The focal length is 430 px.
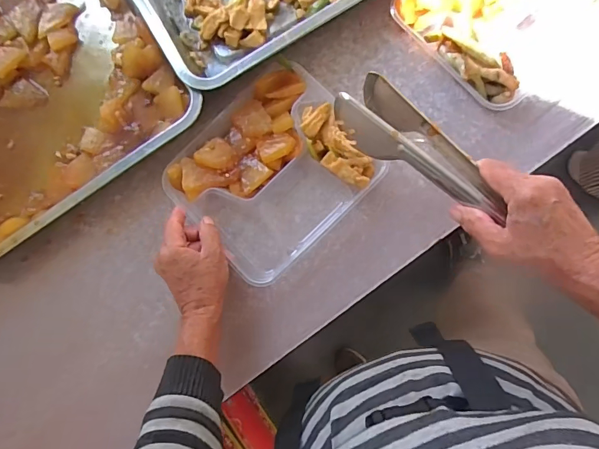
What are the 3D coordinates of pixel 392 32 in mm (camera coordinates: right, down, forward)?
(111, -230, 509)

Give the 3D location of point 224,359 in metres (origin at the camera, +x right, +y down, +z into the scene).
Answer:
(-0.084, 0.153, 0.483)

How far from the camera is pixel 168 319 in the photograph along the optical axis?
0.511 metres

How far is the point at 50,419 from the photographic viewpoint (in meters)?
0.513

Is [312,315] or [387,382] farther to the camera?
[312,315]

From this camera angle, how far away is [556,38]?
0.476 m

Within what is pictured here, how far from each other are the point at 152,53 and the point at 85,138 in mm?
134

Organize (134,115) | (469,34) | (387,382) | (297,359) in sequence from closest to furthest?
1. (387,382)
2. (469,34)
3. (134,115)
4. (297,359)

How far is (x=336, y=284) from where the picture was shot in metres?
0.478

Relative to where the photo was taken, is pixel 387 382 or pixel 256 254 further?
pixel 256 254

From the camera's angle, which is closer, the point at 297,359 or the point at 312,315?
the point at 312,315

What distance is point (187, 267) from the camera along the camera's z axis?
1.406ft

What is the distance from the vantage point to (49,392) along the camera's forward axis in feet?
1.677

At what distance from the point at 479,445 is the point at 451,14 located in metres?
0.423

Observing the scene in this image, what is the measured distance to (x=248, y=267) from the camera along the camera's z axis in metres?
0.496

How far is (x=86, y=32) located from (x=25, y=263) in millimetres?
309

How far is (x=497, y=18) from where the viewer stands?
468 mm

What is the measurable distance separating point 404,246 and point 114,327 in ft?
1.147

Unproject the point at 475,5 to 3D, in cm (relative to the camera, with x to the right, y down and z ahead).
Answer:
(19.6, -24.4, 47.2)

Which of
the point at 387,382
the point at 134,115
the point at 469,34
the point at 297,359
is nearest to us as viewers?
the point at 387,382

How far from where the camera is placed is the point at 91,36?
566 mm

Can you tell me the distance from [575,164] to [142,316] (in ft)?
4.018

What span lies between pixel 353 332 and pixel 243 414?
0.370 metres
